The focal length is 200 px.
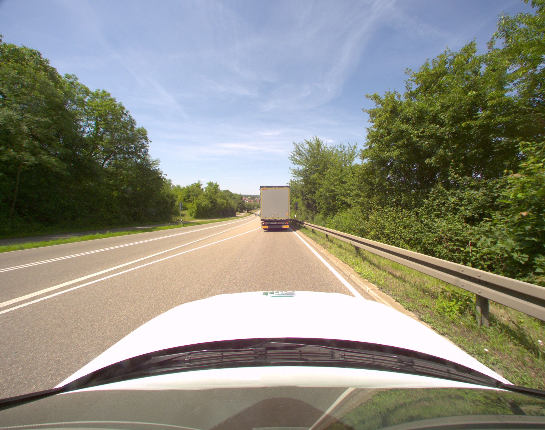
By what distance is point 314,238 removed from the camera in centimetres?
1137

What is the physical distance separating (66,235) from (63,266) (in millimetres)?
16006

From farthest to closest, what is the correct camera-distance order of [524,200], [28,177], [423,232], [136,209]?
[136,209]
[28,177]
[423,232]
[524,200]

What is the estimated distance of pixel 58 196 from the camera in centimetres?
1900

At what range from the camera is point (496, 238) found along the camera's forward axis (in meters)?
3.95

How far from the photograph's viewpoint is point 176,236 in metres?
14.9

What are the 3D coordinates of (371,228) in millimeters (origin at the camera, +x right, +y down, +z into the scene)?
(4843, 729, 10348)

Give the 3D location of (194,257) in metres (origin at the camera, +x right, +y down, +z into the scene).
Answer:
(-2.98, 1.57, 7.45)

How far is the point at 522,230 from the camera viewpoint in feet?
11.1

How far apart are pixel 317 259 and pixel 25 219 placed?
25.3 metres

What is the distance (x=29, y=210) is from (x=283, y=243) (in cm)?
2340

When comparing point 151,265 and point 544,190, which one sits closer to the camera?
point 544,190

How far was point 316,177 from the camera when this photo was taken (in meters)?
23.2

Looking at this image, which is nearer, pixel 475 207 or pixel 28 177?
pixel 475 207

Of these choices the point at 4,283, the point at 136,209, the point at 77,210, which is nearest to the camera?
the point at 4,283

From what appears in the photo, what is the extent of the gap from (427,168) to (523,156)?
9.87 ft

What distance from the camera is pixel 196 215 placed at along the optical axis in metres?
55.6

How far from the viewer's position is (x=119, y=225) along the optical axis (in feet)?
84.4

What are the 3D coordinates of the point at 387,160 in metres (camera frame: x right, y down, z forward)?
(4.83, -2.28, 8.84)

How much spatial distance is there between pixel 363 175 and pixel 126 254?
11.7 meters

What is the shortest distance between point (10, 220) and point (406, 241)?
26.5m

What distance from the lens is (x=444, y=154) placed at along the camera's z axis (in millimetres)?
6170

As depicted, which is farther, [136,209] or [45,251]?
[136,209]
